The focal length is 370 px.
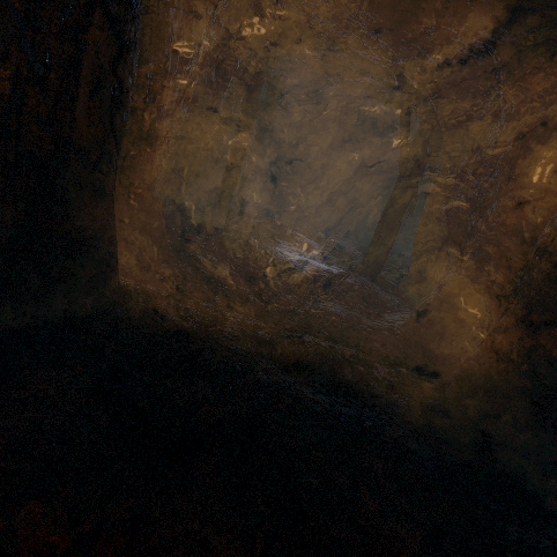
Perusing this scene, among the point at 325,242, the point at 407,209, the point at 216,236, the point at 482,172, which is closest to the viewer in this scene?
the point at 482,172

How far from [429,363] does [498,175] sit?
2971 mm

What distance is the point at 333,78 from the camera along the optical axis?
33.6ft

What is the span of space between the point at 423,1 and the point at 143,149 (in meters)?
4.09

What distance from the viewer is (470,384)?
13.7ft

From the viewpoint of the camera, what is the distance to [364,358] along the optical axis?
4.83 m

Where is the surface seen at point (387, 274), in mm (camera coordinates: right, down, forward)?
(3030, -125, 10302)

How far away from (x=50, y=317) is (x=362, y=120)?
1210 cm

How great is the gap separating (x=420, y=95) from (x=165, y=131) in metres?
5.63

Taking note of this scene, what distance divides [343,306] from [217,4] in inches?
201

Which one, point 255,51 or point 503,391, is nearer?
point 503,391

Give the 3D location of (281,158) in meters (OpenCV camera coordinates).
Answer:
(0.09, -4.50, 13.71)

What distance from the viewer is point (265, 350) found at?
4290mm

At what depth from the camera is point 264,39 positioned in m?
6.89

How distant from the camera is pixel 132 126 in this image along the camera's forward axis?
4.53m

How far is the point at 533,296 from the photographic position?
158 inches

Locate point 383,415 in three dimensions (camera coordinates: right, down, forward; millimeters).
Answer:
(1124, 1472, 4046)

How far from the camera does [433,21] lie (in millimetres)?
5137

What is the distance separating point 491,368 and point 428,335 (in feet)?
5.00

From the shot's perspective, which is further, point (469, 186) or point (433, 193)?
point (433, 193)

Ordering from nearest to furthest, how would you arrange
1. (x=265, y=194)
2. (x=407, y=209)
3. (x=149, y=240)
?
(x=149, y=240), (x=407, y=209), (x=265, y=194)

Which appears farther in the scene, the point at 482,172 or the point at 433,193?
the point at 433,193

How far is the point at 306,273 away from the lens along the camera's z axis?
310 inches
